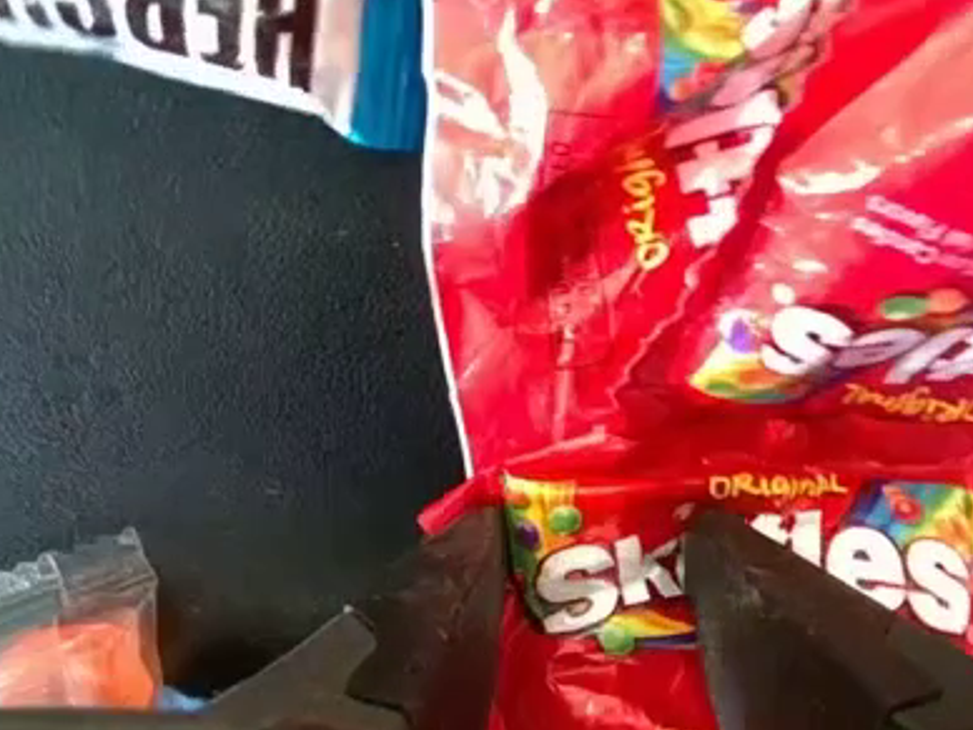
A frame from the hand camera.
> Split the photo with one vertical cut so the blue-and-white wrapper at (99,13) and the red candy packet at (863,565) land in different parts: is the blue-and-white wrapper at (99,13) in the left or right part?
Left.
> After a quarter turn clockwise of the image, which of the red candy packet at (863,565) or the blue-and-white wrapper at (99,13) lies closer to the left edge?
The red candy packet.
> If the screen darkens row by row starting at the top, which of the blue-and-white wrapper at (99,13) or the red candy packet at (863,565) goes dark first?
The blue-and-white wrapper.
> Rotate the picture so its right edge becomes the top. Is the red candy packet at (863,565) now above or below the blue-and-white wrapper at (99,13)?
Above.
